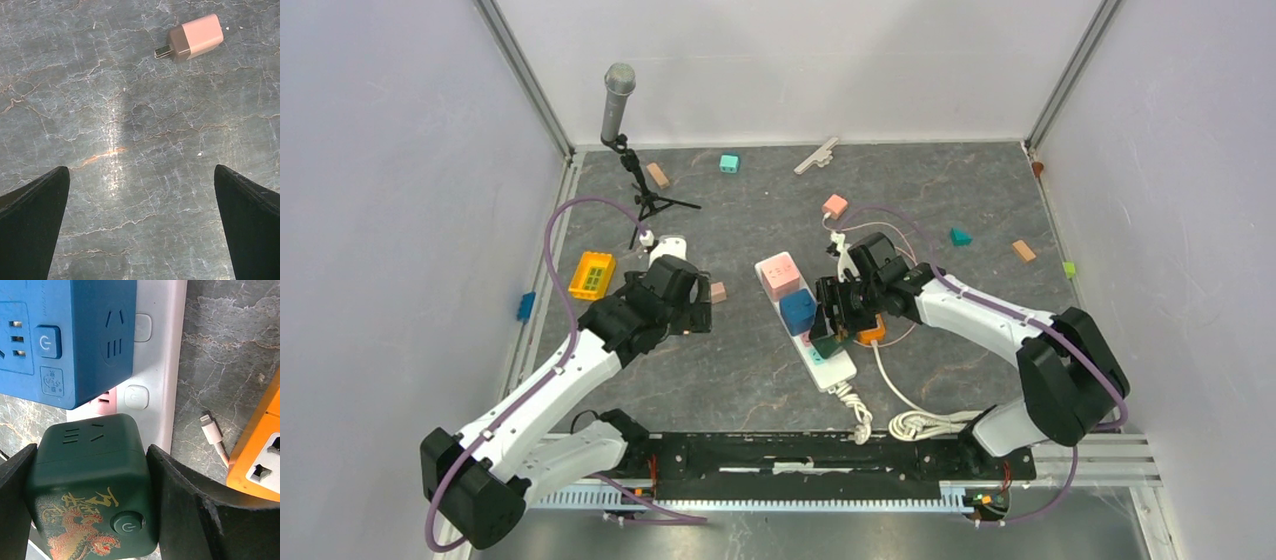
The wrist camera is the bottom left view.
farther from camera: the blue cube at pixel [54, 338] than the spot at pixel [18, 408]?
no

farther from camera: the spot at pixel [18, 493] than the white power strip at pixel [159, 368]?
no

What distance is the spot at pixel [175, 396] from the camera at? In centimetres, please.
18.5 centimetres

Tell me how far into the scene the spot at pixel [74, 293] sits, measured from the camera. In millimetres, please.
90 millimetres

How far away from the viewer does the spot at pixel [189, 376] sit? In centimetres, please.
17.7 centimetres

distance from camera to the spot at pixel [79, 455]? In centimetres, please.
11.3 centimetres

